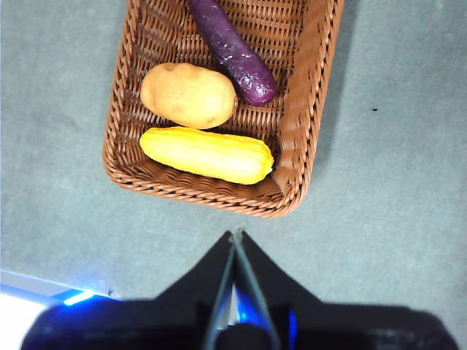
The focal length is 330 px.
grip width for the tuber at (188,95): 6 cm.
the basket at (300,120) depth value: 30 cm.
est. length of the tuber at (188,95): 9 cm.
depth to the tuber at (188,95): 29 cm.
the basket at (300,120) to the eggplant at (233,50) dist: 9 cm.
